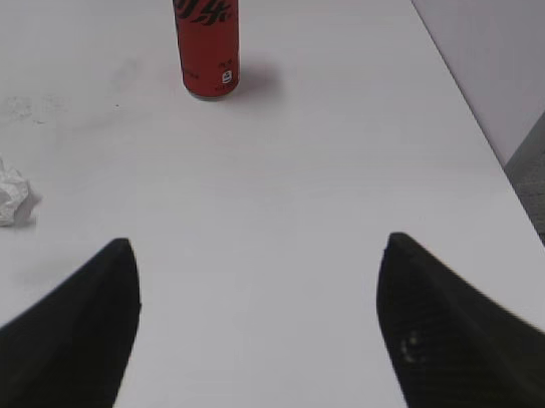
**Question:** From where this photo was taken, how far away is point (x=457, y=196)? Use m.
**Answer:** I'd say 0.43 m.

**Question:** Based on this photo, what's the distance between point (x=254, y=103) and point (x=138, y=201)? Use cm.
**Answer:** It's about 16 cm.

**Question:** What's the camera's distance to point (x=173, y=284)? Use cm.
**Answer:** Estimated at 37 cm.

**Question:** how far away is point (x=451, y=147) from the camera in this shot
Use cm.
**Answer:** Somewhere near 46 cm.

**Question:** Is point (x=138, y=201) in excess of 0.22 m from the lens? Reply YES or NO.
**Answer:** YES.

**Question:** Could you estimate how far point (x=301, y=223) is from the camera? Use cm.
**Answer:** Approximately 41 cm.

